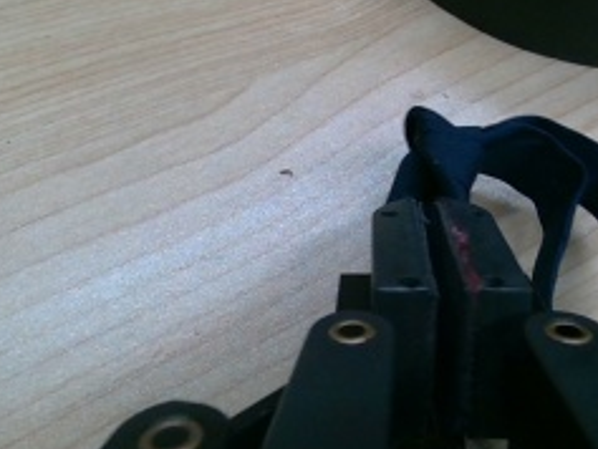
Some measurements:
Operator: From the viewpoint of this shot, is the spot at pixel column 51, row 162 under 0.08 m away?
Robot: No
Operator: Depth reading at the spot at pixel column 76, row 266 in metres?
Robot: Approximately 0.120 m
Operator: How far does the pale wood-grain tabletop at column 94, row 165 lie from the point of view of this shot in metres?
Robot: Approximately 0.129 m
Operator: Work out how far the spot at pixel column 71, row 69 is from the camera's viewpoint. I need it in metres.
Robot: Approximately 0.139 m
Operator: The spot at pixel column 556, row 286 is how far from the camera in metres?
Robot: Approximately 0.098 m
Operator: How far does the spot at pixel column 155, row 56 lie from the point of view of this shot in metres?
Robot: Approximately 0.139 m
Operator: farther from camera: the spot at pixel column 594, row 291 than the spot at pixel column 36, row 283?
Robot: No
